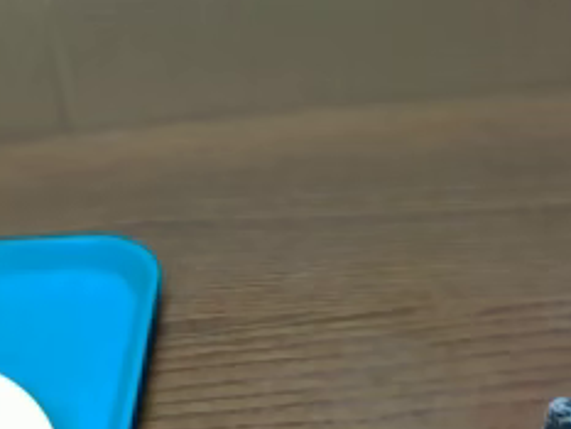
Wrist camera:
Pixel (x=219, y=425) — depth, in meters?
0.348 m
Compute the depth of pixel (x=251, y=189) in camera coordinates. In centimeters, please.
52.1 cm
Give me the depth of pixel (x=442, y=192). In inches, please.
19.7 in
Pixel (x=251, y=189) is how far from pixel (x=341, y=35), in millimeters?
147 mm
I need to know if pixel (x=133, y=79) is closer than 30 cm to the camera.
nope
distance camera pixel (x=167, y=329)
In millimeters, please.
405 mm
